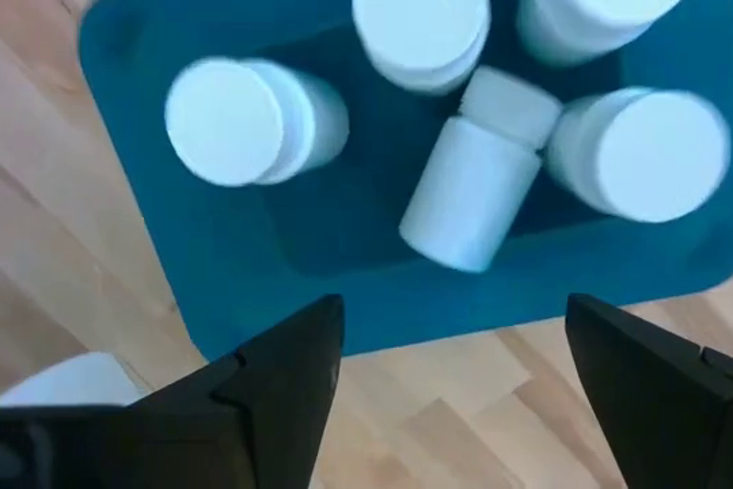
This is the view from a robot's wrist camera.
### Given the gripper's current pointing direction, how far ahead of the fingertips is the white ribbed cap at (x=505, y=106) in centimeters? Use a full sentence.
Moving straight along its axis, the tool tip reaches the level of the white ribbed cap at (x=505, y=106) after 6.5 centimetres.

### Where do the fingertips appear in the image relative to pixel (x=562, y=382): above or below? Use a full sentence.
In the image, the fingertips are above pixel (x=562, y=382).

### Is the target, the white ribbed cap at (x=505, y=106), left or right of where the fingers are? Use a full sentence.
Horizontally, the white ribbed cap at (x=505, y=106) is offset from the gripper to the right.

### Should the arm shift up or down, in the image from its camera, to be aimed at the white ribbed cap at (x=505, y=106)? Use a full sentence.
As shown by the wrist cam, the gripper reaches the white ribbed cap at (x=505, y=106) in aim by moving up.

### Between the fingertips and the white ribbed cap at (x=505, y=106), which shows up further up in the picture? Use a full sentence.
In the picture, the white ribbed cap at (x=505, y=106) appears further up.

